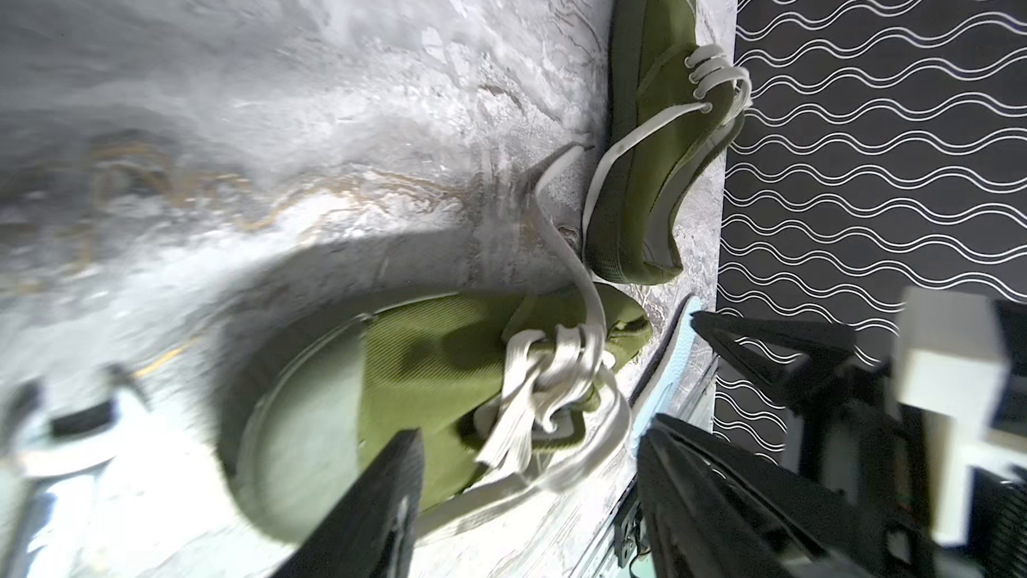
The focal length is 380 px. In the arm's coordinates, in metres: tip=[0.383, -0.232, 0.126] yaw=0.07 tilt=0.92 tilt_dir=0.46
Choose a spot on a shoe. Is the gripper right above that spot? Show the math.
Shoe: pixel (422, 364)
Going straight down, the gripper lands at: (365, 352)
Offset right in the picture ≈ 0.019 m
Offset up in the picture ≈ -0.009 m
Picture right, in the arm's axes = (cos(yaw), sin(yaw)) = (cos(0.07), sin(0.07)) = (0.998, 0.070)
Picture up, in the arm's axes = (-sin(yaw), cos(yaw)) = (-0.070, 0.998)
Move = offset right × picture right + offset up × picture up = 0.019 × (0.998, 0.070) + (-0.009) × (-0.070, 0.998) = (0.020, -0.008) m
Target = tip + move = (0.383, -0.232) + (0.020, -0.008) = (0.403, -0.240) m
Distance to move = √(0.020² + (-0.008)²) = 0.022 m
Lined up (within 0.02 m)? 0.022 ≥ 0.02, so no
